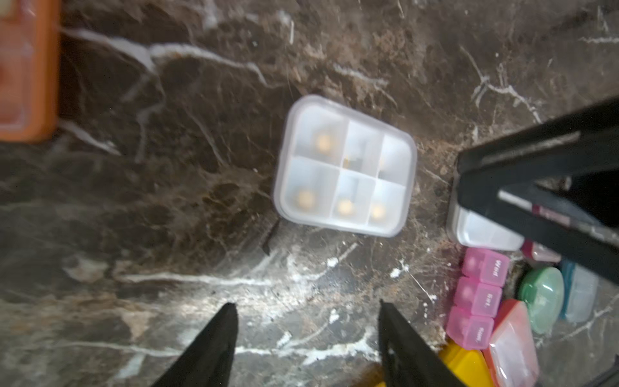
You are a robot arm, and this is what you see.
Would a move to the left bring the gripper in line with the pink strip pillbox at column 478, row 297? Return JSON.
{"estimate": false}
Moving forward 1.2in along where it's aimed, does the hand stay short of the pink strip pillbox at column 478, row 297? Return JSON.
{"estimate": true}
